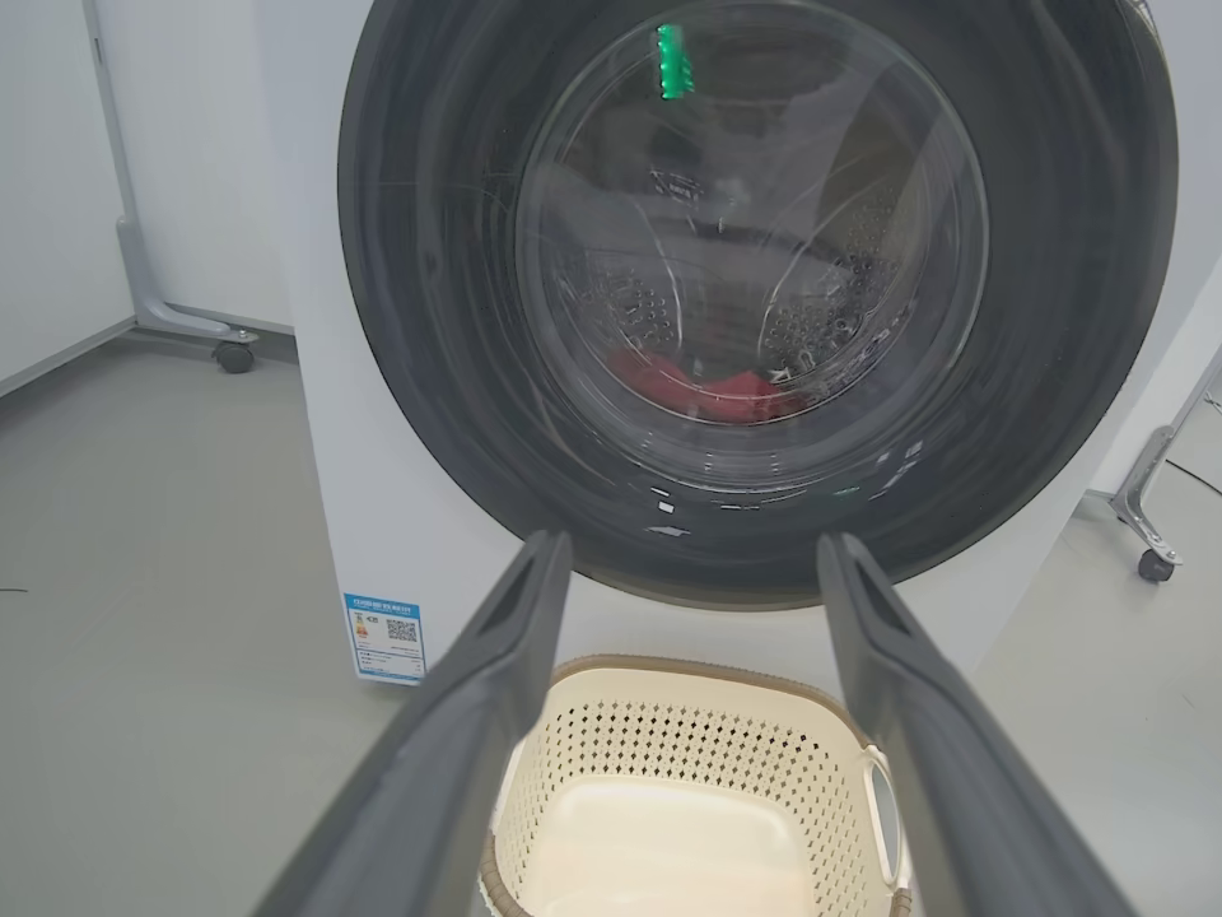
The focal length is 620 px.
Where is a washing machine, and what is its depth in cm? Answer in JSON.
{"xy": [724, 250], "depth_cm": 41.2}
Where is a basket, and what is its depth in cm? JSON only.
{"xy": [685, 804], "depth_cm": 53.8}
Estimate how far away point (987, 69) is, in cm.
29.5
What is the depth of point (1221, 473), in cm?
151.4
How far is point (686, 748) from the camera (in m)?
0.537
